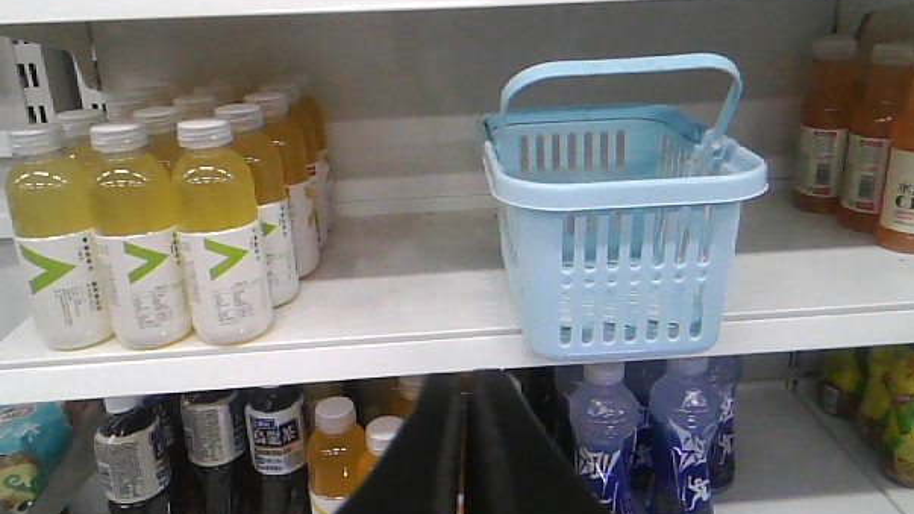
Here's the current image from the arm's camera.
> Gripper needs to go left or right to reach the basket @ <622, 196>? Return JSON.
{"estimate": "right"}
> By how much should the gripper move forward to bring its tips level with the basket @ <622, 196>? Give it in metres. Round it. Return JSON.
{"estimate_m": 0.38}
